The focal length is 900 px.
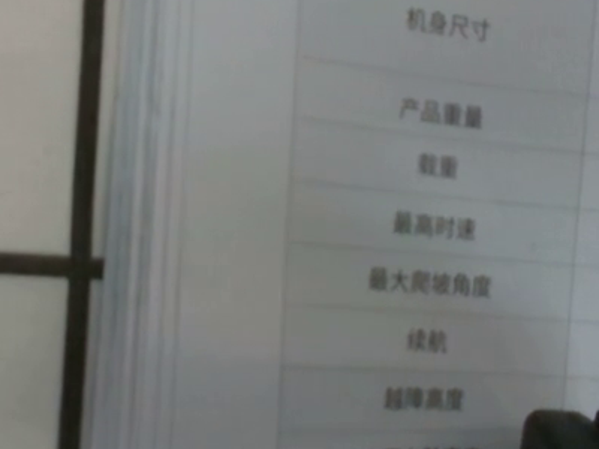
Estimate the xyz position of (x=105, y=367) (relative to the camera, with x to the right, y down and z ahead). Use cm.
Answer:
(-2.7, 2.0, 12.5)

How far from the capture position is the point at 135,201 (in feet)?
0.42

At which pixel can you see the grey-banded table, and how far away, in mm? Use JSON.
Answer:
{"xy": [433, 181], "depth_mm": 141}

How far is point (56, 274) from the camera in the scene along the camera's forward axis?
0.12 metres

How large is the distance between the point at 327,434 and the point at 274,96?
0.05 metres

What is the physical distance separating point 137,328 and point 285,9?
0.171 ft

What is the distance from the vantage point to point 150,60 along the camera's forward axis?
130mm

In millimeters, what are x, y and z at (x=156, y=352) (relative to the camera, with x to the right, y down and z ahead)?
(-20, 18, 127)

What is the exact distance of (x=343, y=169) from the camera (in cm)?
13.7

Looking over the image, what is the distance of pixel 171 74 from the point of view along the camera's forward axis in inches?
5.14

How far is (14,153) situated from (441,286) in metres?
0.07

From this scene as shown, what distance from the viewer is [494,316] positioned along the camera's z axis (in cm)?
14.2

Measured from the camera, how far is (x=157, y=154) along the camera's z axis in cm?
12.9

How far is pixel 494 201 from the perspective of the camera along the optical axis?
0.14m

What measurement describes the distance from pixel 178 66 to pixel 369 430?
0.06 m
